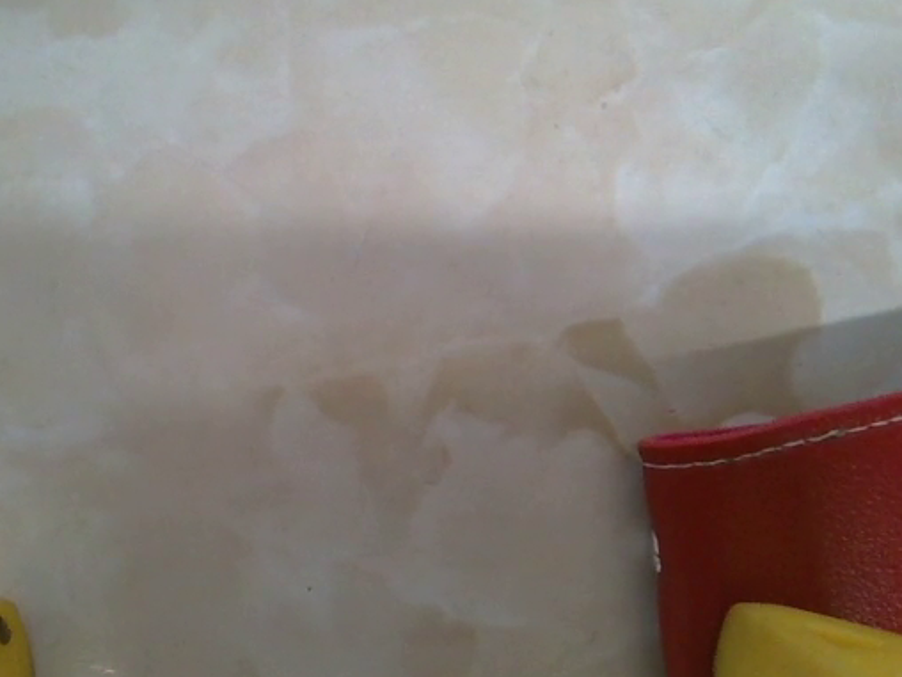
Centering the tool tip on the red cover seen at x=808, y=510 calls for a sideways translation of 5.8 centimetres to the right.
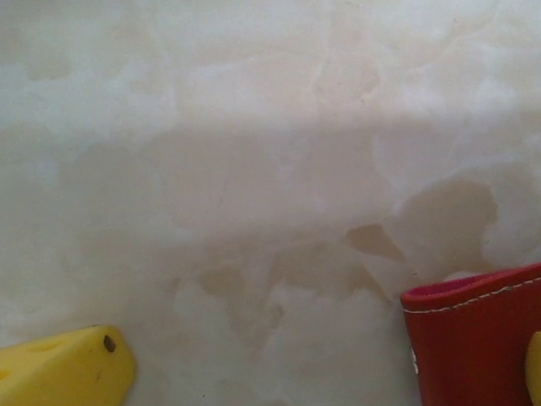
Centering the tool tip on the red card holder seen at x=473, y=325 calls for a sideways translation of 3.3 centimetres to the right.
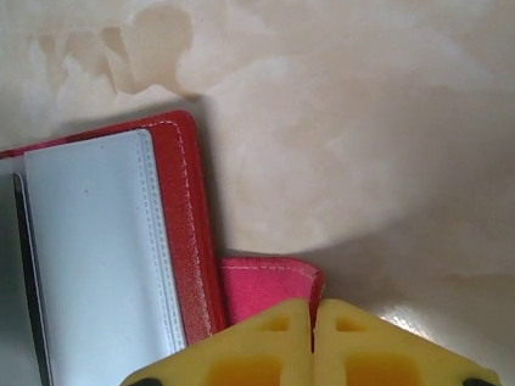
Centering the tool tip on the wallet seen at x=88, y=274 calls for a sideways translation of 7.0 centimetres to the left.
